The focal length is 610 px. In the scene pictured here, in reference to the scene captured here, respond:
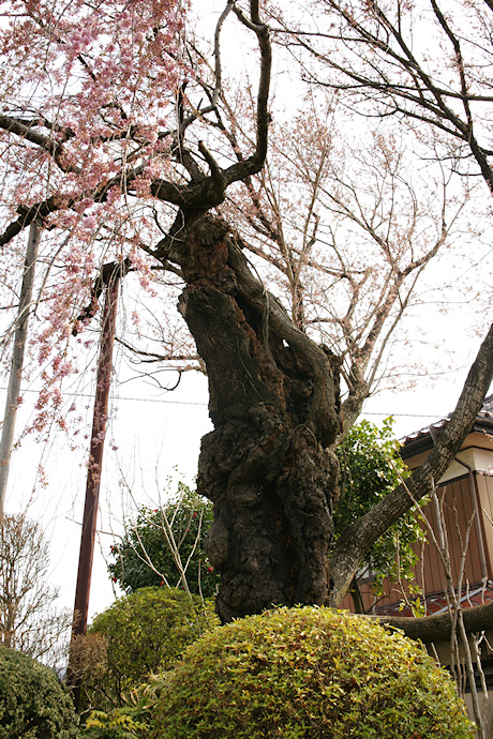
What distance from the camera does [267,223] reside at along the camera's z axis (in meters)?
7.49

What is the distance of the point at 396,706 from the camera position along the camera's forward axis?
2629mm

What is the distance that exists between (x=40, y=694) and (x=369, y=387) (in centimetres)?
424

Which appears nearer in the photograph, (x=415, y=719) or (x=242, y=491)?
(x=415, y=719)

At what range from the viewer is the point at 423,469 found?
16.8 feet

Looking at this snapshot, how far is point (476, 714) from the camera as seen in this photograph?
9.16 feet

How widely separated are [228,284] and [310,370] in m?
0.98

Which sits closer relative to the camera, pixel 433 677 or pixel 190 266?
pixel 433 677

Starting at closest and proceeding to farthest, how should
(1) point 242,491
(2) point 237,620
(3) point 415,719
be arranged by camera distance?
1. (3) point 415,719
2. (2) point 237,620
3. (1) point 242,491

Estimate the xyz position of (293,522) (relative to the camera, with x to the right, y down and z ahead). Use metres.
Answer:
(0.33, 1.09, 4.37)

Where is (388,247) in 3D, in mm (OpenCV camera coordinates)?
(1903, -1630, 8195)

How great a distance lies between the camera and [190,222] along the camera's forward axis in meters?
4.92

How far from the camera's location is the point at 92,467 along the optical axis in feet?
20.9

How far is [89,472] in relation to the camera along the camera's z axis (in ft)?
21.9

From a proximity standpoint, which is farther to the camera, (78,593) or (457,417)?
(78,593)

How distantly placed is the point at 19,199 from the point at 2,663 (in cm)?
288

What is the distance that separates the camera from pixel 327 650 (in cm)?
280

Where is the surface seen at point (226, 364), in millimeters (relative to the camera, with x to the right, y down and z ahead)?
(-154, -37, 4746)

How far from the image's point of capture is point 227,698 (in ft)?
8.97

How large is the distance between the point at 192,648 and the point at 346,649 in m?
0.83

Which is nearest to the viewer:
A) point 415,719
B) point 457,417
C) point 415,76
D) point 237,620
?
point 415,719

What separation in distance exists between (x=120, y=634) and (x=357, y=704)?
3512 millimetres

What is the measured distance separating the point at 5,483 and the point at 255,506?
196 cm
